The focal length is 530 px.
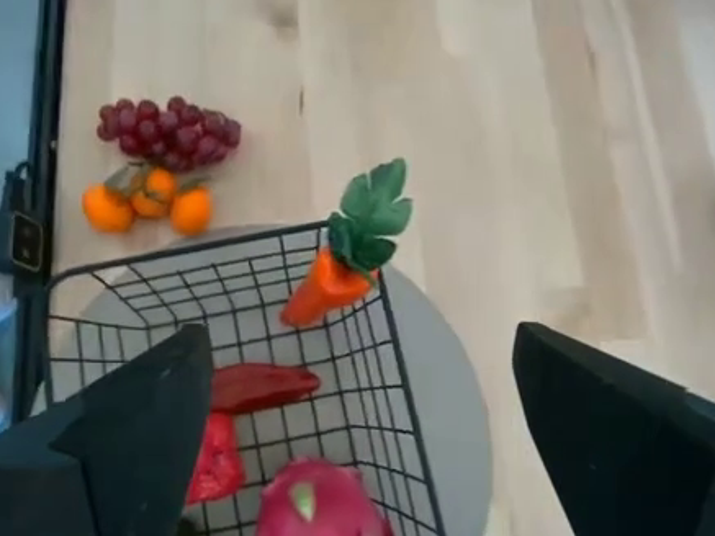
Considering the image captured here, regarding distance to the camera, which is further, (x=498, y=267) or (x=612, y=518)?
(x=498, y=267)

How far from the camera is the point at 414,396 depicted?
1.487ft

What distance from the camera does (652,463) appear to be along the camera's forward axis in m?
0.07

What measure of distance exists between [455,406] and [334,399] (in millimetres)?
101

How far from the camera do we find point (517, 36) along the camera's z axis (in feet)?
1.81

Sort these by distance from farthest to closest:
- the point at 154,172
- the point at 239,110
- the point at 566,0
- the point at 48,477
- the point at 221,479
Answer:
the point at 566,0
the point at 239,110
the point at 154,172
the point at 221,479
the point at 48,477

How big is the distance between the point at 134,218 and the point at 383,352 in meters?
0.25

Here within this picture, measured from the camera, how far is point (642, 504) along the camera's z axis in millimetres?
75

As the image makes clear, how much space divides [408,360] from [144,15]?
430 millimetres

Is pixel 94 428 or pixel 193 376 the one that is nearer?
pixel 94 428

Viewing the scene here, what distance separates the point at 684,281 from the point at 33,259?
0.57 m

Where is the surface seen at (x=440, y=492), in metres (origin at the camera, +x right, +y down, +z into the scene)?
(0.065, 0.180, 0.435)

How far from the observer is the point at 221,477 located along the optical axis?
0.36 meters

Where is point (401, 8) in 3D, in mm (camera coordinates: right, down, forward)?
(44, -264, 547)

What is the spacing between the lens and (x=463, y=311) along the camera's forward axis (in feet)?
1.57

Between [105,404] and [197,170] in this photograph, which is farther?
[197,170]

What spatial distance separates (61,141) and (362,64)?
0.30 metres

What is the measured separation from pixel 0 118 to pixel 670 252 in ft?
4.33

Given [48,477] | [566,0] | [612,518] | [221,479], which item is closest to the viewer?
[48,477]

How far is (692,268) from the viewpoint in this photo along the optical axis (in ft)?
1.66

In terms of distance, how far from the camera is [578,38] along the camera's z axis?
0.56 m

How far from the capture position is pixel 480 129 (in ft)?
1.71

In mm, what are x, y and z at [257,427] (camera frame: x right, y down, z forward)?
(-83, 131, 432)
